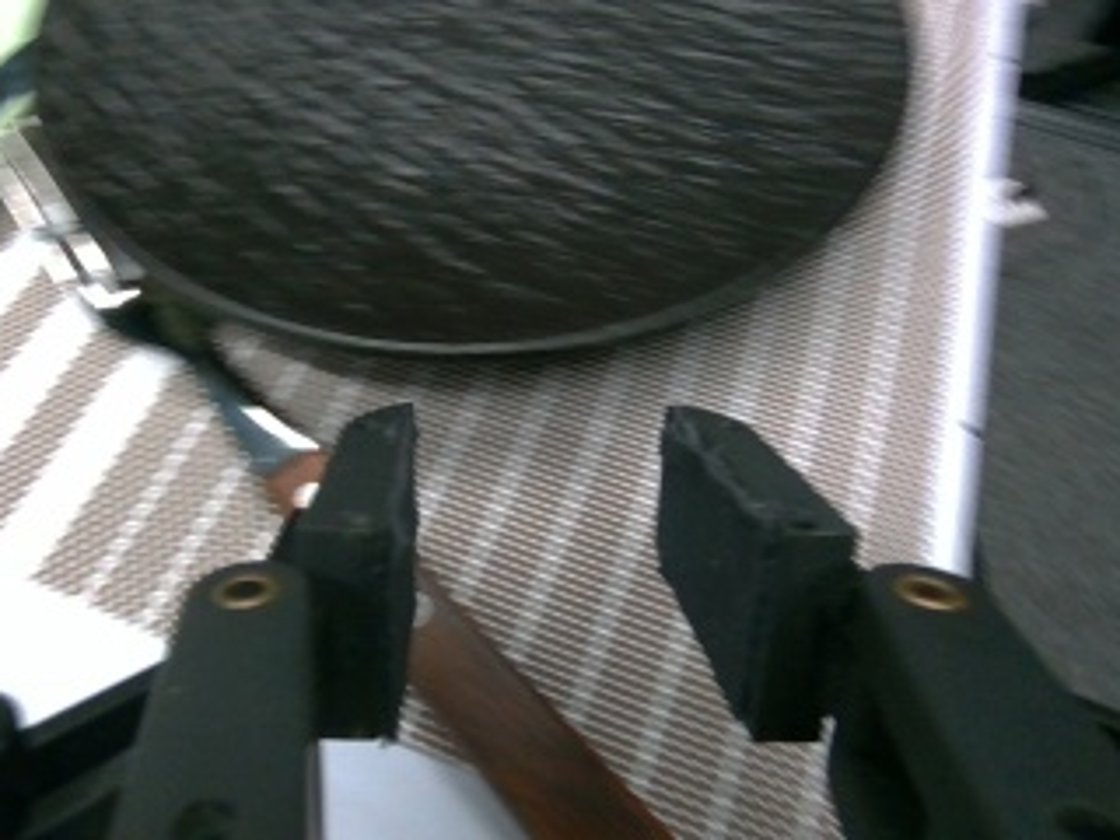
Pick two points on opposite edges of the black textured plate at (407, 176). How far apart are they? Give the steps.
Physical span ≈ 16.5 cm
Edge pixels: (61, 176), (873, 176)
Span in the image = 873 − 61 = 812 px
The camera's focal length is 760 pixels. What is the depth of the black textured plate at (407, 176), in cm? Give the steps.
Distance = focal length × physical span / span in the image = 760 × 16.5 / 812 = 15.4 cm
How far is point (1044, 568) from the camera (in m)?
0.804
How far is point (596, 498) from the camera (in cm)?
14.4
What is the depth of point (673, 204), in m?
0.161
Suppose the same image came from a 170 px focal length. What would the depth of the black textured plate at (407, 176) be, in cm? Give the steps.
Distance = focal length × physical span / span in the image = 170 × 16.5 / 812 = 3.5 cm
